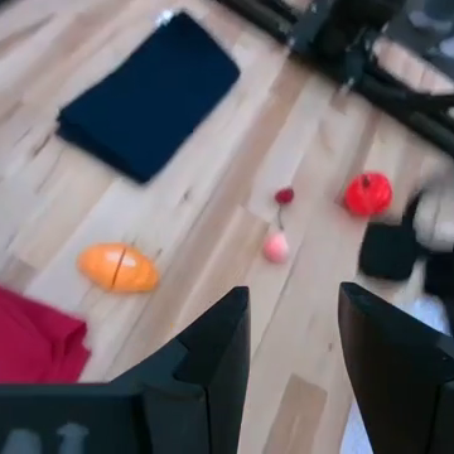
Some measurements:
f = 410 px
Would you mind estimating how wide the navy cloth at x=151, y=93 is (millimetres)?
It measures about 116 millimetres.
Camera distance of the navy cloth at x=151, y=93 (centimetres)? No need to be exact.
49 centimetres from the camera.
